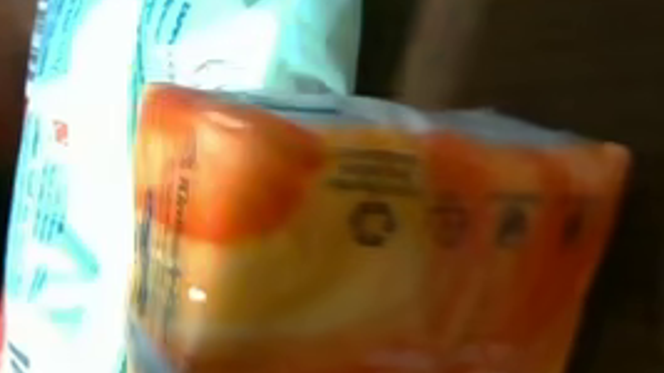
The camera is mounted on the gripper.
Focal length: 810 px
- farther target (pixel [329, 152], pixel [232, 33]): pixel [232, 33]
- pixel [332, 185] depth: 75 mm
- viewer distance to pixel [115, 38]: 134 mm
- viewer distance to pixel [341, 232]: 77 mm
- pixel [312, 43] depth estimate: 116 mm
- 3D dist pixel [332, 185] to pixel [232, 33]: 51 mm
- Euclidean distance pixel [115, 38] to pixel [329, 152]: 74 mm
